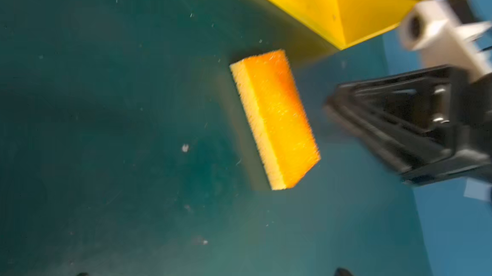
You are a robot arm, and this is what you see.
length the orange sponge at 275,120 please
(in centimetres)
Around 11 centimetres long.
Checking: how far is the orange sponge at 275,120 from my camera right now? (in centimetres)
Depth: 25 centimetres.
